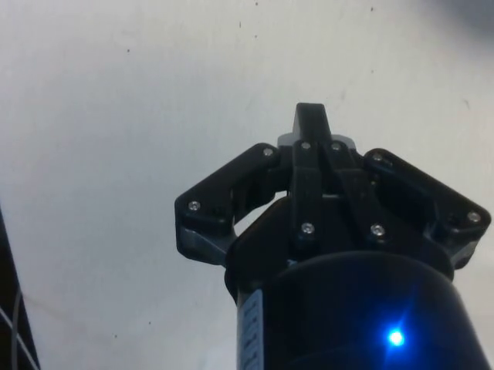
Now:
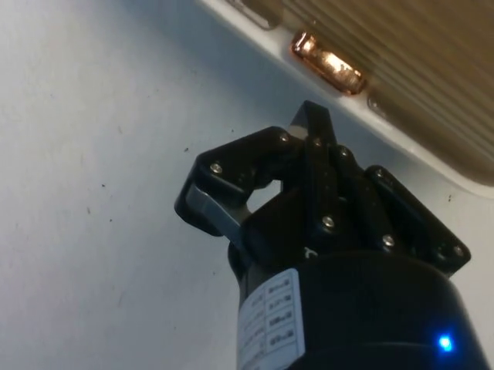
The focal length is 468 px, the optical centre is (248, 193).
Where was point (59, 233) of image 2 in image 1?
[212, 41]
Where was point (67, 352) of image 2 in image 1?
[200, 140]
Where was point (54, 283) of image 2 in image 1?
[201, 82]
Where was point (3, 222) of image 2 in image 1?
[171, 22]
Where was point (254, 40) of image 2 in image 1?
out of view
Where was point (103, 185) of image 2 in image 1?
[256, 4]
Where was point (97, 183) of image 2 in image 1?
[252, 2]
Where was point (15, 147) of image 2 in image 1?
out of view
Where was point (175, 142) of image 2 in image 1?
out of view
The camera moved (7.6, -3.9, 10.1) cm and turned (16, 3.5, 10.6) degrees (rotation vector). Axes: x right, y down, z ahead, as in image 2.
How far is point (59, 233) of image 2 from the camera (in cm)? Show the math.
Match in image 1: (212, 41)
Lens distortion: small
Corrected for the turn = (212, 41) rotated by (-16, -3.5, -10.6) degrees = (171, 187)
Parallax in x = 171 - 59 = 112 px
Pixels from centre = 171 - 248 = -77 px
Depth = (focal length · move right - pixels from centre · move ahead) / parallax = (468 · 7.6 - (-77) · 10.1) / 112 = (3556.8 - (-777.7)) / 112 = 4334.5 / 112 = 38.7 cm
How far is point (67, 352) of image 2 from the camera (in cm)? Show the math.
Match in image 1: (200, 140)
Lens distortion: small
Corrected for the turn = (200, 140) rotated by (-16, -3.5, -10.6) degrees = (173, 284)
Parallax in x = 173 - 67 = 106 px
Pixels from centre = 173 - 248 = -75 px
Depth = (focal length · move right - pixels from centre · move ahead) / parallax = (468 · 7.6 - (-75) · 10.1) / 106 = (3556.8 - (-757.5)) / 106 = 4314.3 / 106 = 40.7 cm
